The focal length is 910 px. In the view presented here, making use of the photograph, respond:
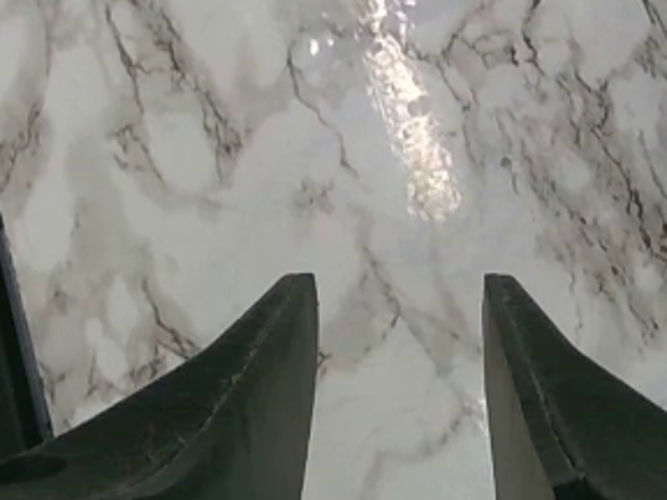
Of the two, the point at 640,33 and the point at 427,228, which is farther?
the point at 427,228

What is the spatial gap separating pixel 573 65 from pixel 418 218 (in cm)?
7.6

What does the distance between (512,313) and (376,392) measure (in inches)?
8.35

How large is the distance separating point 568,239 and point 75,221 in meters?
0.20

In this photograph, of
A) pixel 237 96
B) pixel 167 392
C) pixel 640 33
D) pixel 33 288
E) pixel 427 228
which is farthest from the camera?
pixel 33 288

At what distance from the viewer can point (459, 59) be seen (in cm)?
31.3

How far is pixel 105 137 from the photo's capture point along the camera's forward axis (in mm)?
377

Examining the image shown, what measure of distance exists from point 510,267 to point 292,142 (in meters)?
0.10

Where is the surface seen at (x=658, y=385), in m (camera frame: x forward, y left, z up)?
(0.289, -0.105, -0.044)

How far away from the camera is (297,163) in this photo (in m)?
0.34

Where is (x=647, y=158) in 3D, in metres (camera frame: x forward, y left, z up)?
(0.287, -0.103, 0.030)

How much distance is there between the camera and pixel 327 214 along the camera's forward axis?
0.34 metres

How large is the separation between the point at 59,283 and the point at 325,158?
0.13 metres

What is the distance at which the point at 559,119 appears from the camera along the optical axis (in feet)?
0.98

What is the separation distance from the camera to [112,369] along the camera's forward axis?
37.8cm

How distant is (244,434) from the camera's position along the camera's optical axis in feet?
0.32

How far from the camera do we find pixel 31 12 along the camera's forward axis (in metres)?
0.39

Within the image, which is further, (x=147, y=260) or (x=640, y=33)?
(x=147, y=260)

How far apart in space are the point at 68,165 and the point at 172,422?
12.29 inches

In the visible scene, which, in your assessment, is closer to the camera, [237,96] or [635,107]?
[635,107]

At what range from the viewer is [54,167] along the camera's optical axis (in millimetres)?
388

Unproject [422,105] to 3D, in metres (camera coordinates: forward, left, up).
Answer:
(0.320, -0.032, 0.052)

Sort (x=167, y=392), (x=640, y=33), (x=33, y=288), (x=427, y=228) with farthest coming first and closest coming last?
1. (x=33, y=288)
2. (x=427, y=228)
3. (x=640, y=33)
4. (x=167, y=392)
